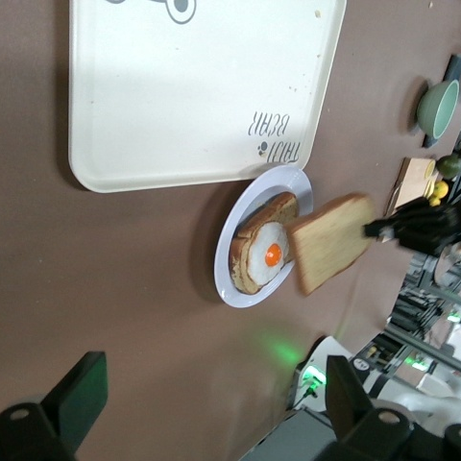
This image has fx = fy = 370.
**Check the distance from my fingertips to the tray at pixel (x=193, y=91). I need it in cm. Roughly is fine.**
31 cm.

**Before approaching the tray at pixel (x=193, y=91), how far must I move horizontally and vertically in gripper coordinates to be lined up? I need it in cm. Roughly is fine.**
Left 4 cm / up 19 cm.

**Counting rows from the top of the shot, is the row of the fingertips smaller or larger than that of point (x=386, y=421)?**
Smaller.

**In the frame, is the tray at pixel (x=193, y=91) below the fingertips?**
No.

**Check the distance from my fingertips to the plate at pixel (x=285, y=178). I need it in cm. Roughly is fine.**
39 cm.

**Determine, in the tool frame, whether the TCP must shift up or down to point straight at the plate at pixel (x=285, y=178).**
Up.

